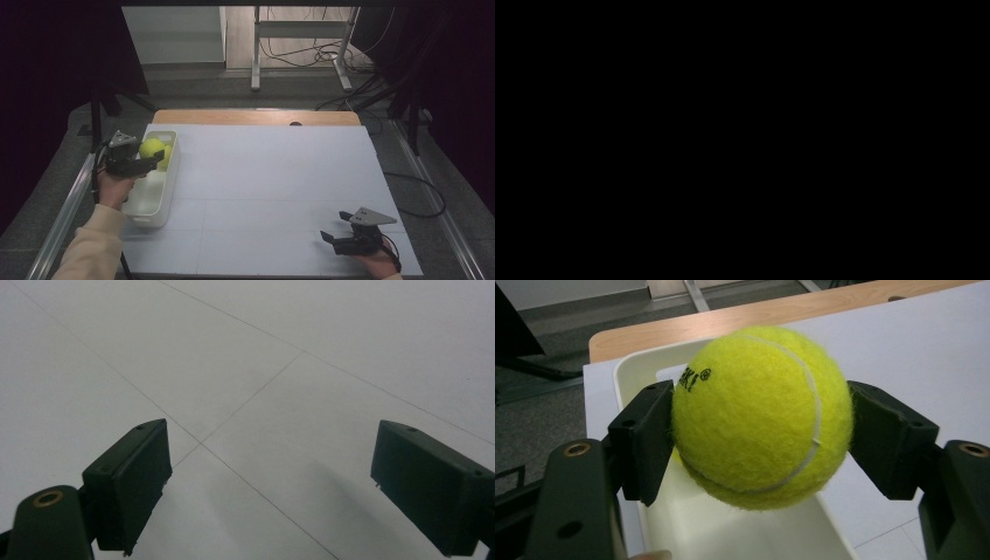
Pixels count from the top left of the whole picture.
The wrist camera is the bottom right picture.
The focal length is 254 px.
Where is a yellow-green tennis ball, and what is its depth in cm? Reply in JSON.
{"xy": [760, 414], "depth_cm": 6.2}
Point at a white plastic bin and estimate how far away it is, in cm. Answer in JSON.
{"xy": [631, 368], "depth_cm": 20.6}
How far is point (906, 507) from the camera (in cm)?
23.5
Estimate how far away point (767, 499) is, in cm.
7.3
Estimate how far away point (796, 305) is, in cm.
46.3
